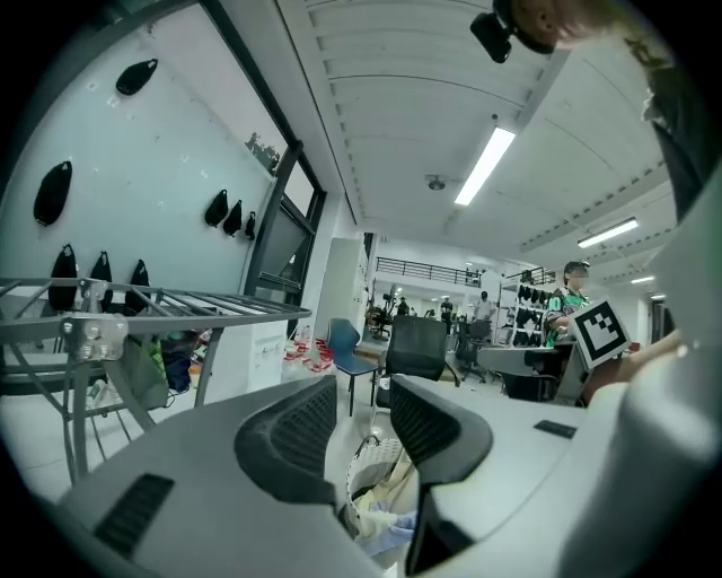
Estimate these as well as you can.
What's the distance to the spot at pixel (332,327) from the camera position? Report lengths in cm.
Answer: 164.5 centimeters.
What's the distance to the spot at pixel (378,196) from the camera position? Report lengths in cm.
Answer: 278.4 centimeters.
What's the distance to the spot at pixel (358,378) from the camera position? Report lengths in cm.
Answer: 216.8 centimeters.
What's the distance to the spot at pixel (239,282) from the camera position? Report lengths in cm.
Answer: 125.7 centimeters.
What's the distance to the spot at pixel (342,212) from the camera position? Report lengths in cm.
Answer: 253.4 centimeters.
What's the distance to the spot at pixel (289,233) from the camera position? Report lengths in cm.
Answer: 184.6 centimeters.
